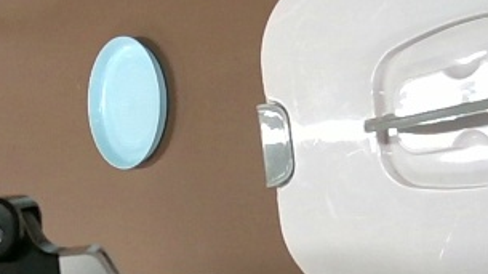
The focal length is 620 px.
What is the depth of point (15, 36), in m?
1.152
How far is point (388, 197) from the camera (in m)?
0.408
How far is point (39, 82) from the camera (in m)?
1.095
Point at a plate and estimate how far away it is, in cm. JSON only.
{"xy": [127, 96], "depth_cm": 86.6}
